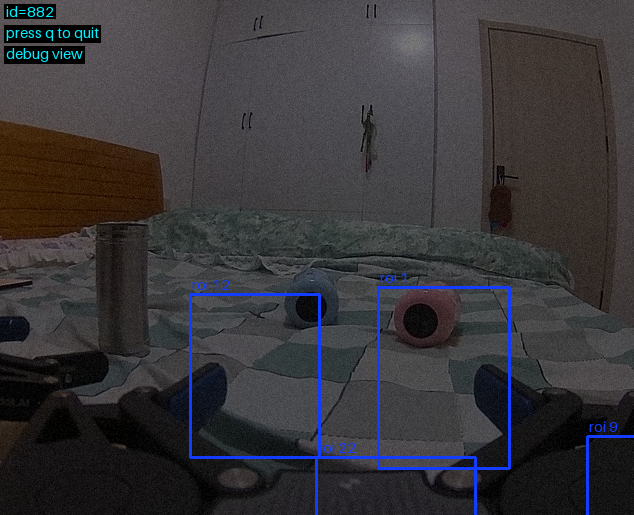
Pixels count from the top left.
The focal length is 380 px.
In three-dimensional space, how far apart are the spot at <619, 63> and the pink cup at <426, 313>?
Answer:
8.4 ft
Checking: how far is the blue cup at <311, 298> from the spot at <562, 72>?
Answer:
8.1 ft
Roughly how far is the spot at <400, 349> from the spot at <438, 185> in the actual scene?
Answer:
6.4 ft
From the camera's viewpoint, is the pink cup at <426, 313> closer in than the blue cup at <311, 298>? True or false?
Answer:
true
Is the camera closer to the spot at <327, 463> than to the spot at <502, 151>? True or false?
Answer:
true
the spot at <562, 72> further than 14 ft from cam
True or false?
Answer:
false
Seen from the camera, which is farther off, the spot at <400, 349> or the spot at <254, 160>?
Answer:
the spot at <254, 160>
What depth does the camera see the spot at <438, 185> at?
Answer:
7.2 ft
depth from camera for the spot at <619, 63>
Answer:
5.4 ft
